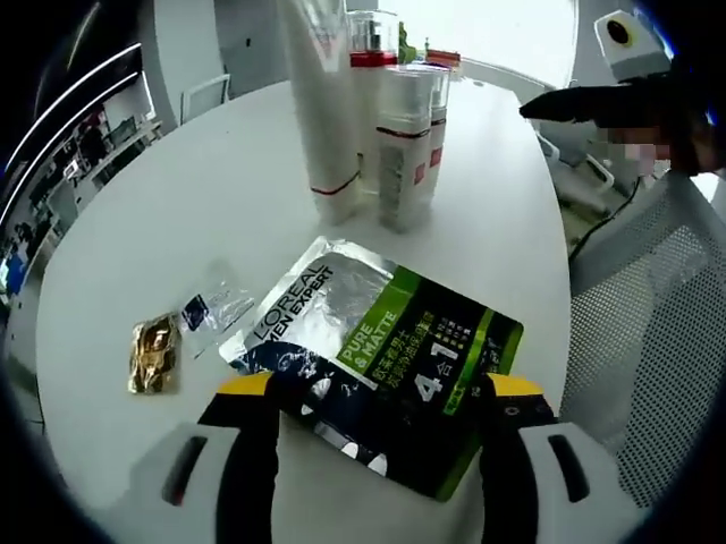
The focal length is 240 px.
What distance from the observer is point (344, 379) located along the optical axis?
0.120 metres

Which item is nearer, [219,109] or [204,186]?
[204,186]

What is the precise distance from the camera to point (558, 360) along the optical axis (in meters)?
0.119

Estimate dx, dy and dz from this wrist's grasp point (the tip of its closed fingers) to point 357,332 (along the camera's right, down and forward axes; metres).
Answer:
(-0.003, -0.015, 0.011)

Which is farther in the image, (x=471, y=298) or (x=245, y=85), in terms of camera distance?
(x=245, y=85)

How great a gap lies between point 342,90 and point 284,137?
25.9cm

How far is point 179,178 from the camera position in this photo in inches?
11.20

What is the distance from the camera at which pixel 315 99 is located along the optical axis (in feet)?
0.364

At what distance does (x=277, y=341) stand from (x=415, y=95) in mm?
164

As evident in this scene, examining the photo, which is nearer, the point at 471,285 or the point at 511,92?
the point at 471,285

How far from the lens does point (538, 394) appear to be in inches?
2.83

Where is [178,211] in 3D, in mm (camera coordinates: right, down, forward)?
(-239, -76, 226)

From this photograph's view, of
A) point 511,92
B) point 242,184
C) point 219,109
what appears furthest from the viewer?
point 511,92

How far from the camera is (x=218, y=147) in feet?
1.116

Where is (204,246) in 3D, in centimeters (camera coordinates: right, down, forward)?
(-15.3, -2.3, 18.6)

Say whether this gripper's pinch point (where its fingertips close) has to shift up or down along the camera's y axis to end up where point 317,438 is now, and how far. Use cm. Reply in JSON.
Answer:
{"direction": "down", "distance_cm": 3.8}

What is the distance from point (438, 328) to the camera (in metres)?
0.136

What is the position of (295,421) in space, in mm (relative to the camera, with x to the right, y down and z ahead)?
(-39, 81, 107)

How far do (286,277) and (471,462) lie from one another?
16.6cm

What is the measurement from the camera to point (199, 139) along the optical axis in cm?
40.4

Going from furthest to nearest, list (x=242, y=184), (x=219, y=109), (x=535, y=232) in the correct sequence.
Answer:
1. (x=219, y=109)
2. (x=242, y=184)
3. (x=535, y=232)

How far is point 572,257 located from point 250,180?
1.199 feet

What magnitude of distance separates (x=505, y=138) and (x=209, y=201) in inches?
19.26

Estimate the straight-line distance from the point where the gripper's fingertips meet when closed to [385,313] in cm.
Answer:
3.4

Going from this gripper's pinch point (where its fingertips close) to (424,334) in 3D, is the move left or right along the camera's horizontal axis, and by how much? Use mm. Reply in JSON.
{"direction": "right", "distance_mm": 35}

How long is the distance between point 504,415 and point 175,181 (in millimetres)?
472

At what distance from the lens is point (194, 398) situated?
0.356ft
